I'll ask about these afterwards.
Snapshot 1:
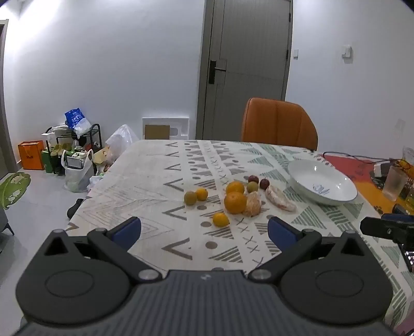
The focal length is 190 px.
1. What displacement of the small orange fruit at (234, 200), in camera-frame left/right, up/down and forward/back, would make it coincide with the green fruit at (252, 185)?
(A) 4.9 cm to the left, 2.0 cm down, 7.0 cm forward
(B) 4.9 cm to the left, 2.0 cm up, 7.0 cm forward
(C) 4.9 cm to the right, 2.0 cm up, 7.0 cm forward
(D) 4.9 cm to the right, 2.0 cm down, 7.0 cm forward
(C) 4.9 cm to the right, 2.0 cm up, 7.0 cm forward
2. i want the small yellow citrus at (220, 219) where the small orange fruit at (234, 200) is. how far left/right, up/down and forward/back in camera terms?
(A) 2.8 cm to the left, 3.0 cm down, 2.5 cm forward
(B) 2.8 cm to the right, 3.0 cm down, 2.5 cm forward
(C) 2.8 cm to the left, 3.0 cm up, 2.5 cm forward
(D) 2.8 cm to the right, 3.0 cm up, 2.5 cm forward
(D) 2.8 cm to the right, 3.0 cm up, 2.5 cm forward
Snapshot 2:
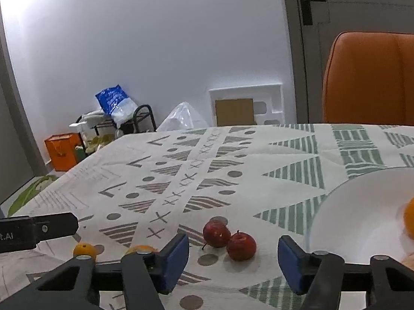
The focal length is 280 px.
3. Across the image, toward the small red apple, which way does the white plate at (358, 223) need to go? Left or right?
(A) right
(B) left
(B) left
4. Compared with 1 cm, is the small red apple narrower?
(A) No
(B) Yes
(A) No
